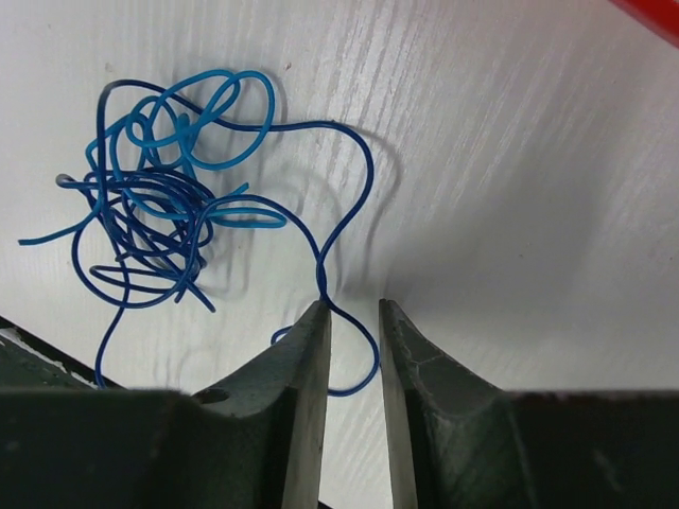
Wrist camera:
<question>Which of these is closer to the viewer: point 610,67 or point 86,199?</question>
<answer>point 610,67</answer>
<question>Depth-wise, which is further back, point 578,101 or point 484,242?</question>
<answer>point 484,242</answer>
<question>depth of point 6,279</question>
<answer>23.6 cm</answer>
<question>Please estimate how far point 86,199 lies from point 484,242.</question>
<answer>15.8 cm</answer>
